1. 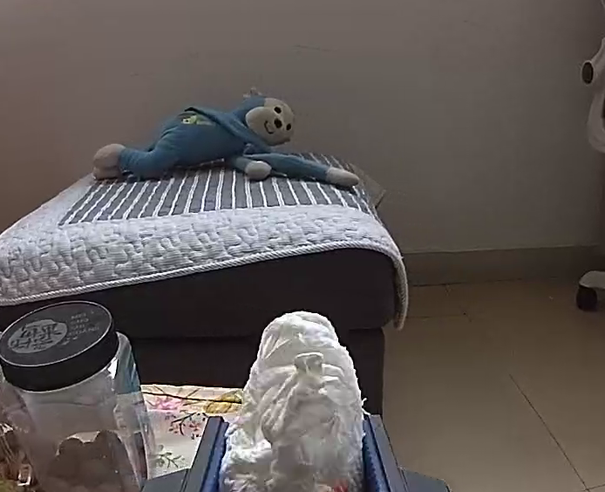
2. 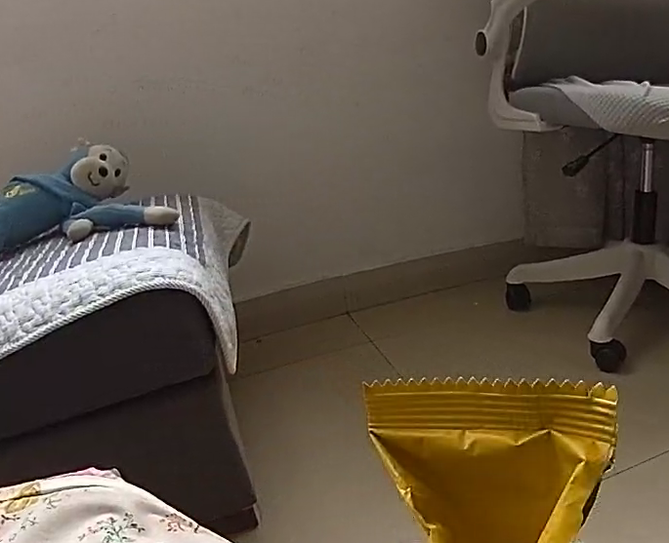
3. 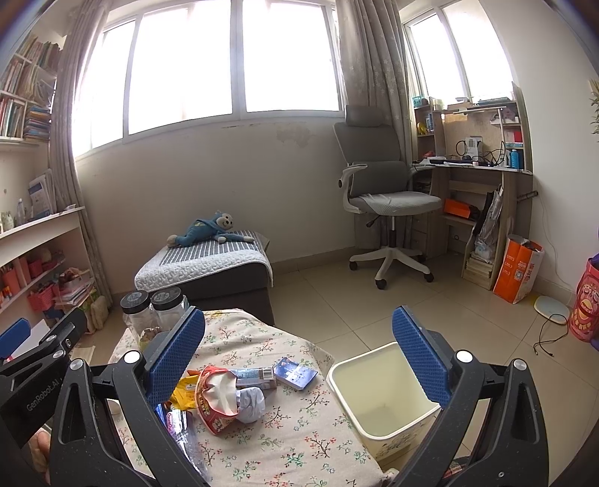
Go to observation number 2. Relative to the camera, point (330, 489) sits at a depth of 81.0 cm.
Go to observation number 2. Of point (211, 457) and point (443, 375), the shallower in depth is point (211, 457).
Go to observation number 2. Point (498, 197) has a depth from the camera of 140.1 cm.
